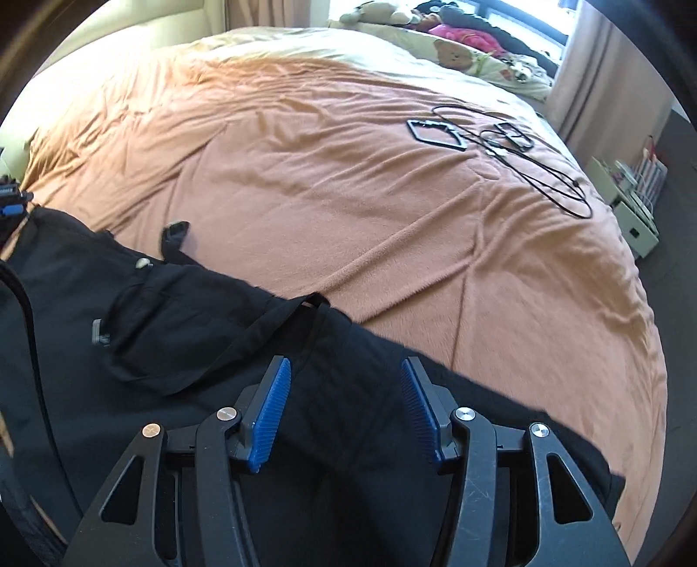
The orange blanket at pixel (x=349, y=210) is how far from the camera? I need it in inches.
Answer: 9.4 in
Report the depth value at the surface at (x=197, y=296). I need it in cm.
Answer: 16.7 cm
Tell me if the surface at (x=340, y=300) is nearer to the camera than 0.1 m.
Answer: no
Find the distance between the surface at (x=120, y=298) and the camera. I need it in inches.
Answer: 6.1 in
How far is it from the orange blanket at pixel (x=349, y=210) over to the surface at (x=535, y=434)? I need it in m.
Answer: 0.219 m
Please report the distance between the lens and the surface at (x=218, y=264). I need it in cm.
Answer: 20.5 cm
